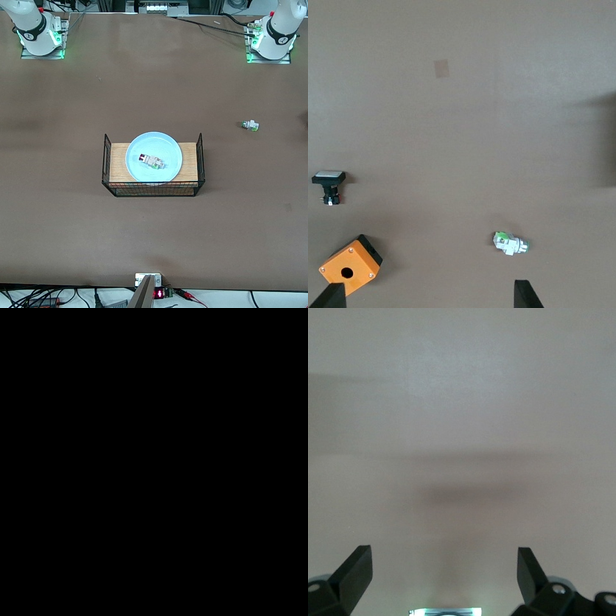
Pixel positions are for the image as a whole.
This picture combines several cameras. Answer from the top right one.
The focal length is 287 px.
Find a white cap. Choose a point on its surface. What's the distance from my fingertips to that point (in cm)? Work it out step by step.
Where the fingertips would meet: at (431, 288), depth ≈ 16.4 cm
White cap: at (328, 185), depth ≈ 50.6 cm
Ahead = object depth - fingertip depth = 50.6 - 16.4 = 34.2 cm
Right of the fingertips ≈ -20.5 cm
Down from the fingertips ≈ -5.3 cm
Total distance = √(ahead² + right² + down²) = √(34.2² + (-20.5)² + (-5.3)²) = 40.2 cm
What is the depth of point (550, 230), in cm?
56.2
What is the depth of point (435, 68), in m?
0.499
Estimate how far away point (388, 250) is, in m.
0.566
